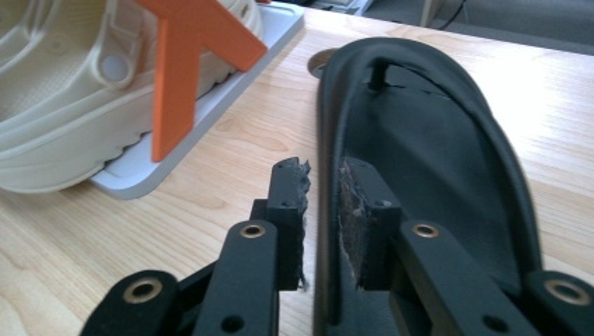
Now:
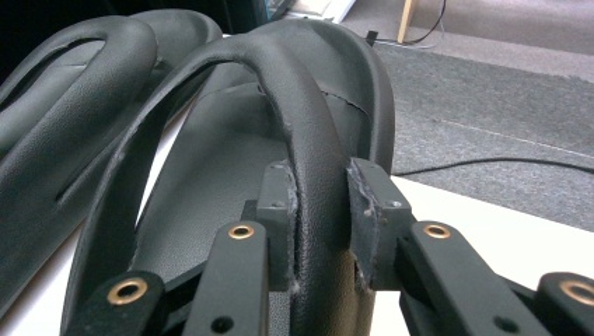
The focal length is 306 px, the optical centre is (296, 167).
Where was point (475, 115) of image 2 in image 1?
hidden
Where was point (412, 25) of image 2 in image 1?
[437, 18]
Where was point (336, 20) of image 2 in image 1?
[361, 10]
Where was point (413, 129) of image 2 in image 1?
hidden
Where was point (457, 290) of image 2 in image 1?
on the gripper
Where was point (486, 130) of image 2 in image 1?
hidden
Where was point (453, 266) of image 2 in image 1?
on the gripper
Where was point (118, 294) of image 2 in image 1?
on the gripper
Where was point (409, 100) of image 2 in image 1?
hidden
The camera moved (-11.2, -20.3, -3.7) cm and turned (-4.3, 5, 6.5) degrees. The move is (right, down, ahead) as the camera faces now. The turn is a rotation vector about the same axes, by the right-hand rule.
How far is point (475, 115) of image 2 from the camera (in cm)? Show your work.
In image 1: hidden, so can't triangulate
Depth by eye ≈ 117.1 cm
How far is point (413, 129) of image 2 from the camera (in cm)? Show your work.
In image 1: hidden, so can't triangulate
Depth by eye ≈ 116.5 cm
